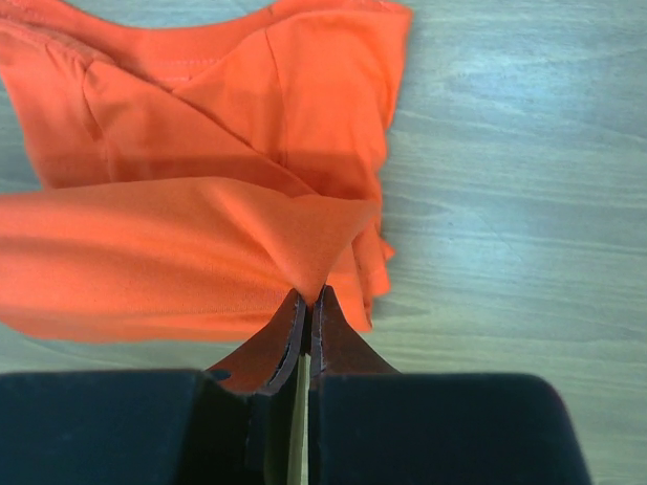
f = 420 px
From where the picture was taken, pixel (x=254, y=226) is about 6.2in away.
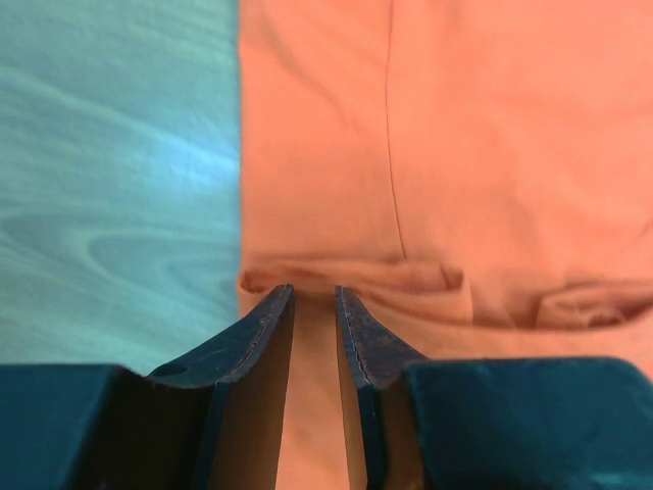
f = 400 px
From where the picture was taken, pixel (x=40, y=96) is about 6.3in away.
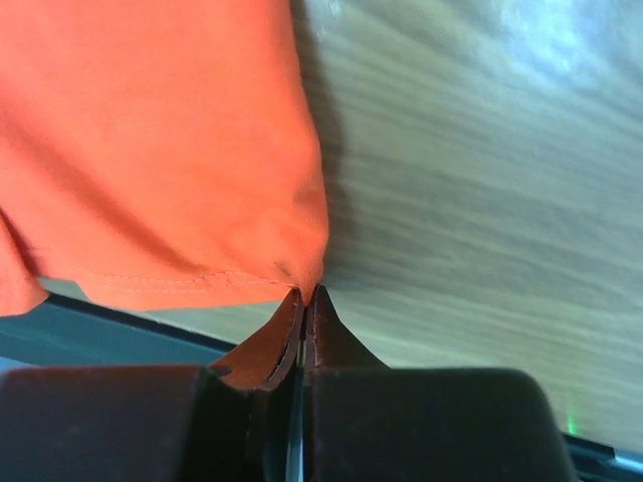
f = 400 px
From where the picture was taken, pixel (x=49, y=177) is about 4.8in away.
